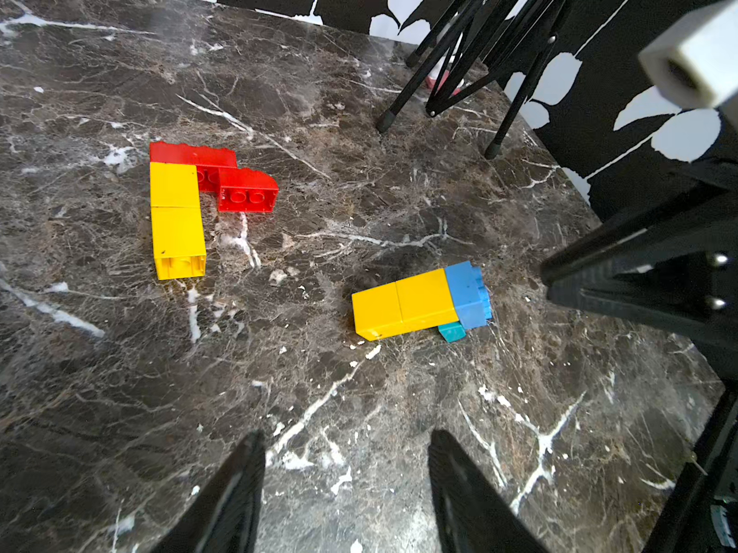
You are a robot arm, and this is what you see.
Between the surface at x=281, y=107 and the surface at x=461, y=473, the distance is 37.9 cm.
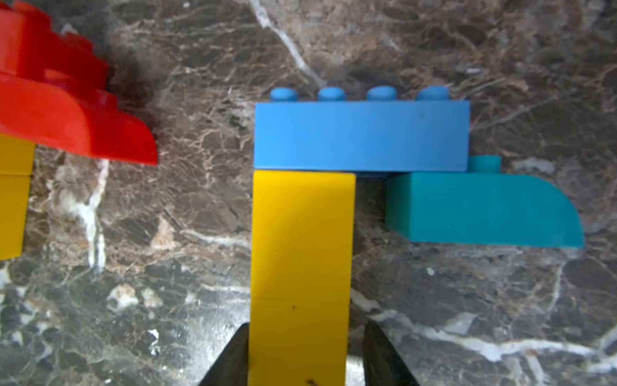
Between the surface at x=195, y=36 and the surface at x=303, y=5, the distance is 5.0 cm.
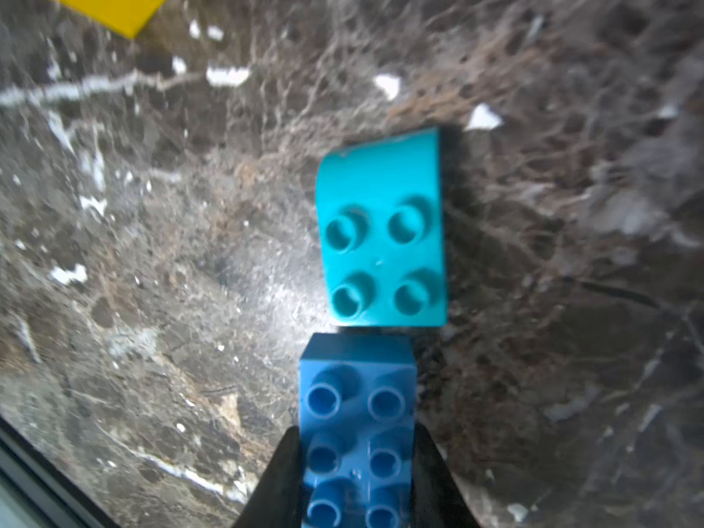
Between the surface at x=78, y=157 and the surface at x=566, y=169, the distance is 19.3 cm.
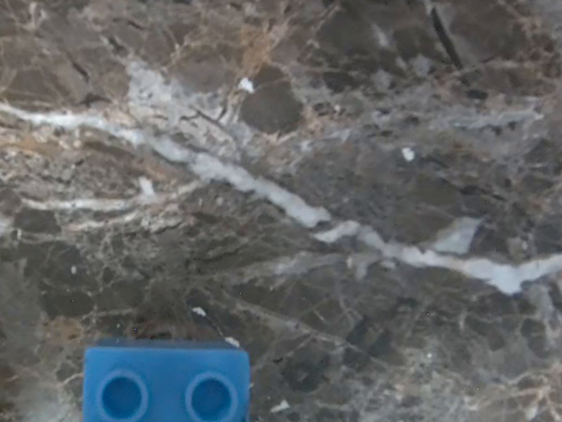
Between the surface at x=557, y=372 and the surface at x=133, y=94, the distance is 13.4 cm.
